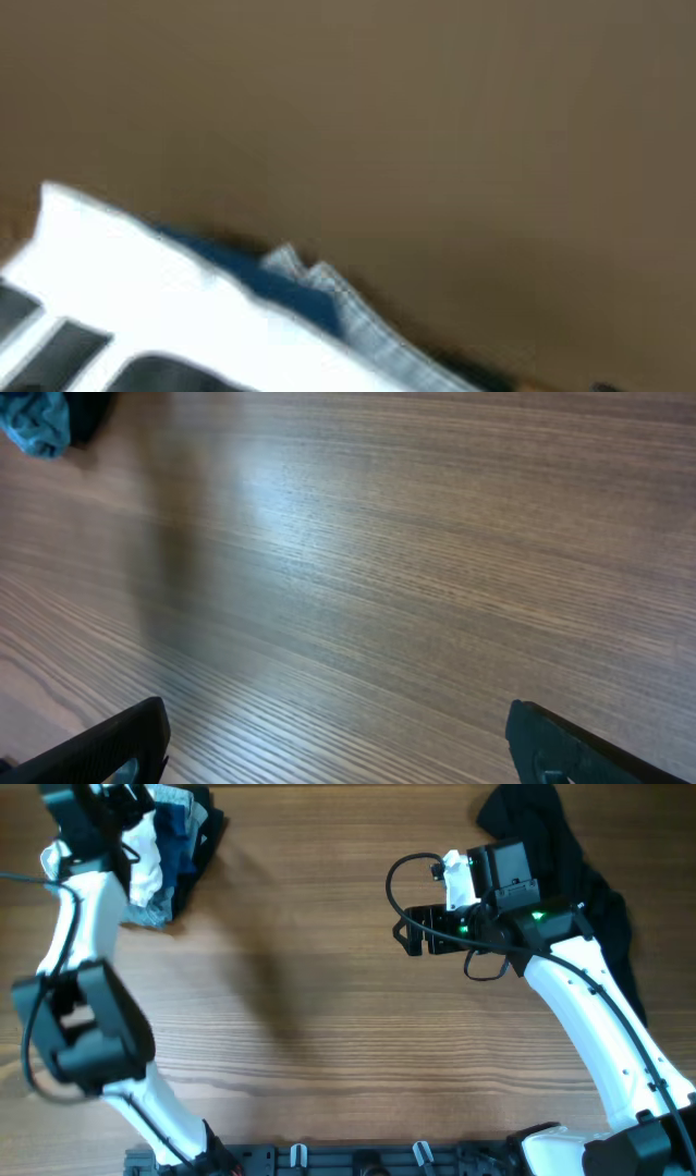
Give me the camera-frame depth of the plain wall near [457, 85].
228mm.
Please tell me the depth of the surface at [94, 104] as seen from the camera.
297mm.
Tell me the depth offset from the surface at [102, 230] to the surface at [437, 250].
74mm.
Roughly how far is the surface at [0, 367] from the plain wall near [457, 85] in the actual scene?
201mm.
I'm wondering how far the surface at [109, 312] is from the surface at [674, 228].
239mm.
